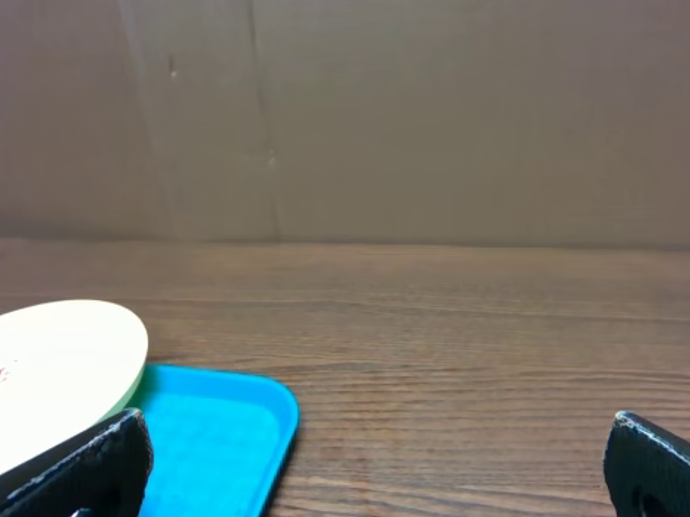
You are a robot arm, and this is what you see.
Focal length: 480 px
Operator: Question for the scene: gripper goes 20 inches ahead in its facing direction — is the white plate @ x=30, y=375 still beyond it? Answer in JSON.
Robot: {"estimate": false}
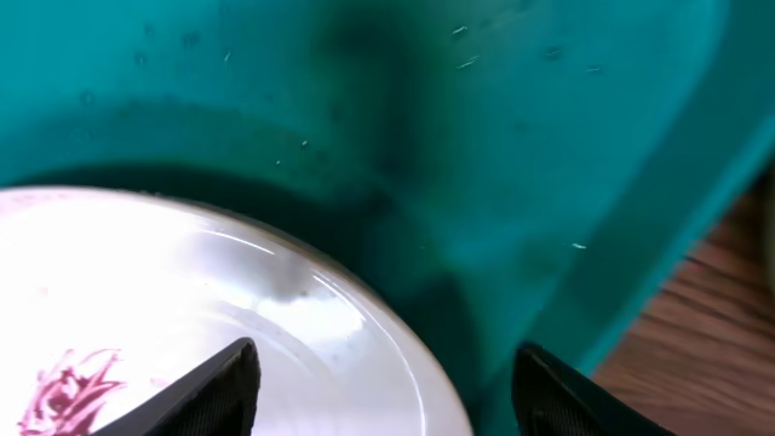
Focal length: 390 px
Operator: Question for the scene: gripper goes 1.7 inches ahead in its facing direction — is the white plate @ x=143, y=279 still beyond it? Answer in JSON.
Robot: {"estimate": false}
